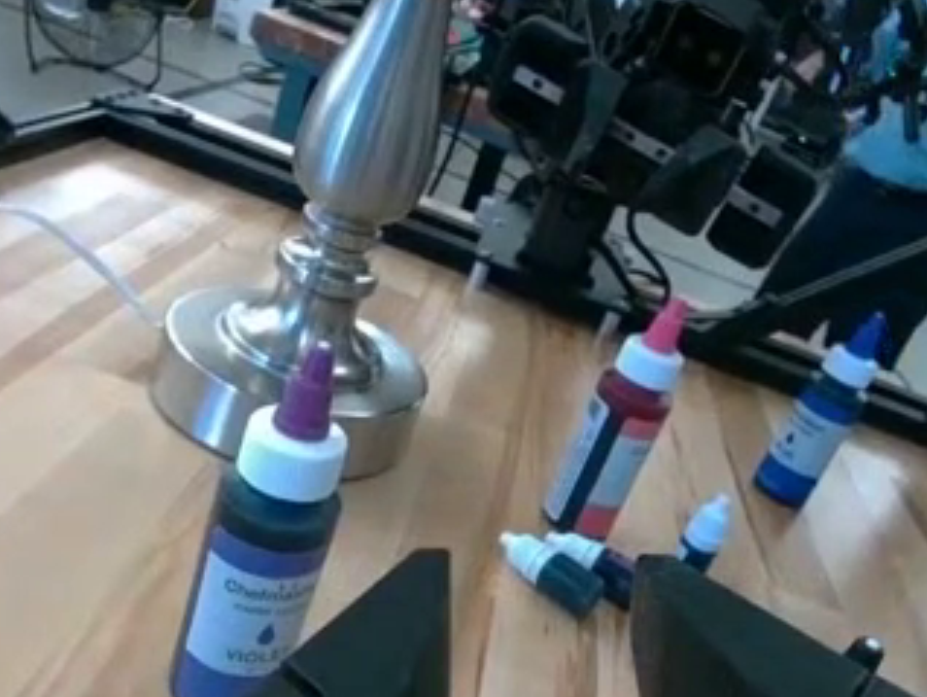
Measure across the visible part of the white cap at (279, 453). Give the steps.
Real size ≈ 2.6 cm
Endpoints: (244, 443), (339, 470)
Apparent size = sqrt((339 - 244)^2 + (470 - 443)^2) = 99 px
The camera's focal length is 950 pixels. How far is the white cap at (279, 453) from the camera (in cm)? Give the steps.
Depth = focal length * real size / apparent size = 950 * 2.6 / 99 = 24.9 cm
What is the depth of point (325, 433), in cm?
25.1
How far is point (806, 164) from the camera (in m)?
0.517
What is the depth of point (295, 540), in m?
0.255
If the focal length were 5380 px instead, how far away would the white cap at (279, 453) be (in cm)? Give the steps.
Depth = focal length * real size / apparent size = 5380 * 2.6 / 99 = 141.3 cm
